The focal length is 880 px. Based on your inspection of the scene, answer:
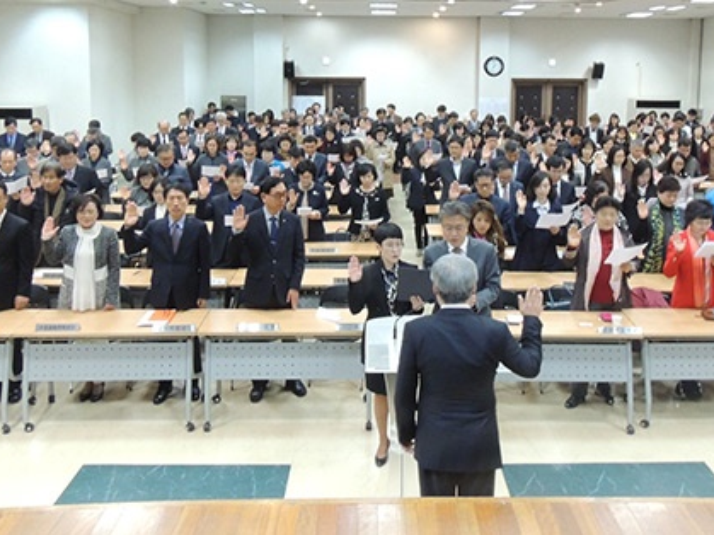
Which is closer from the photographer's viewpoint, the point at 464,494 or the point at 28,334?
the point at 464,494

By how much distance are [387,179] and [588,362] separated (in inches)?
341

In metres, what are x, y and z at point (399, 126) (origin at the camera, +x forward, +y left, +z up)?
(17.86, -0.86, 2.85)

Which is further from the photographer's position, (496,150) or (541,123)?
(541,123)

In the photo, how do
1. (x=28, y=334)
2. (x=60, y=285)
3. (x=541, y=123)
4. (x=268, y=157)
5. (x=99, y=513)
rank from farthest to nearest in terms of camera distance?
(x=541, y=123)
(x=268, y=157)
(x=60, y=285)
(x=28, y=334)
(x=99, y=513)

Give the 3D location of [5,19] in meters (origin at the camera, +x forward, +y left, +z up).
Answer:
(16.75, 6.58, 4.65)

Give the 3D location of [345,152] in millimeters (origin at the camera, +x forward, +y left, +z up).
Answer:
(10884, 146, 1417)

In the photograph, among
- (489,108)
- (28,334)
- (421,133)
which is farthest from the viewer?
(489,108)

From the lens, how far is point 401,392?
3539 millimetres

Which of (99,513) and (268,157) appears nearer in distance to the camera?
(99,513)

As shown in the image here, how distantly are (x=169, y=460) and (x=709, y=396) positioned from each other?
13.1 feet

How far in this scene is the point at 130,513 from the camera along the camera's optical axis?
3.37 m

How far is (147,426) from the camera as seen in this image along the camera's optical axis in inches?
239

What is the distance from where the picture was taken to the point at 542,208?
303 inches

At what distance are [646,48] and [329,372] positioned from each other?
19.3 metres

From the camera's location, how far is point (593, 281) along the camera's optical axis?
625 centimetres

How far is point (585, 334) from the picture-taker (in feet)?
18.7

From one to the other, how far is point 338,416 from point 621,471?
1.99 m

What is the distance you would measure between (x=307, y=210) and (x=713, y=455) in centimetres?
444

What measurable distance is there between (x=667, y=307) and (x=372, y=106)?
17133mm

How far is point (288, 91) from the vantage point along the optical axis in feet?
74.2

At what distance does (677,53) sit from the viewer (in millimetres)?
22621

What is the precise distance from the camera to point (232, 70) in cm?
2212
